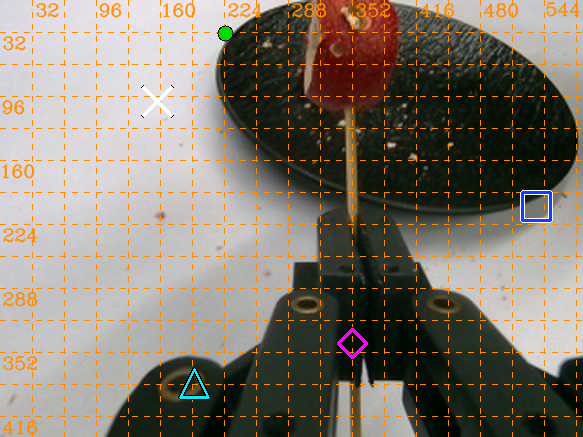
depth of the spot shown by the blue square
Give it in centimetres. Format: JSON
{"estimate_cm": 20.3}
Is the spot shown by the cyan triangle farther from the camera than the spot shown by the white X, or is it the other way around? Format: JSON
{"estimate": "spot shown by the white X"}
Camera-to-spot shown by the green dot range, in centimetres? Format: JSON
{"estimate_cm": 28.7}
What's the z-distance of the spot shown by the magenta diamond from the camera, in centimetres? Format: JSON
{"estimate_cm": 7.3}
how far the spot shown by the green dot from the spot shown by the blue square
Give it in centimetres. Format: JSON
{"estimate_cm": 23.5}
